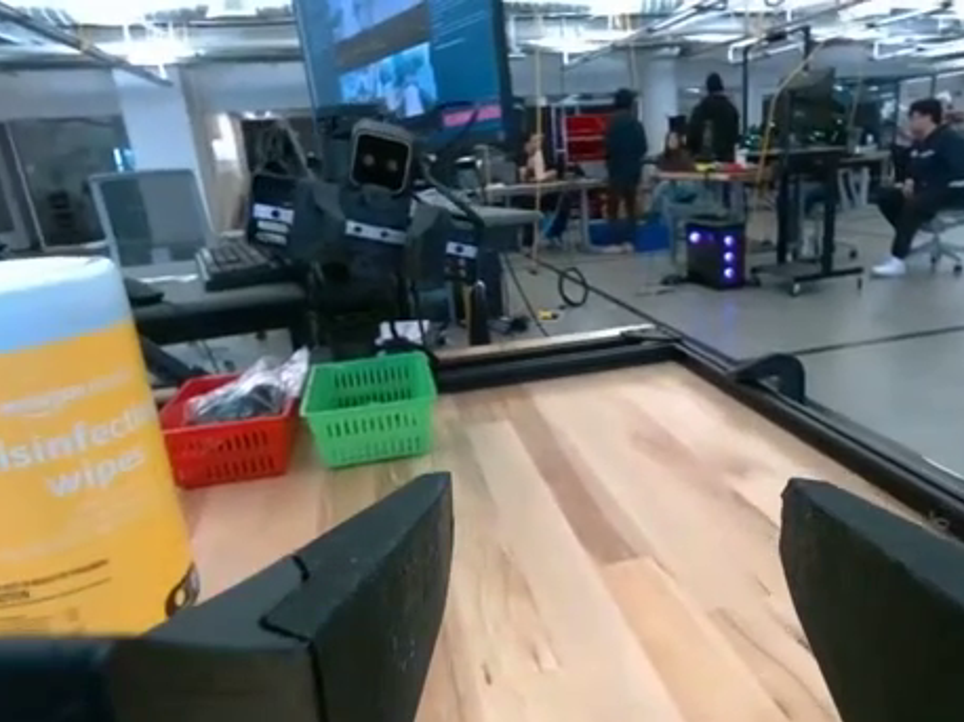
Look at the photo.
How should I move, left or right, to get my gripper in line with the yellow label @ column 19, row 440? Easy: left.
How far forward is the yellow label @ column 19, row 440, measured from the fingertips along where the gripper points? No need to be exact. Close to 7in.
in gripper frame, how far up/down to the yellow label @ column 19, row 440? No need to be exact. It's 3in down in the gripper's frame.
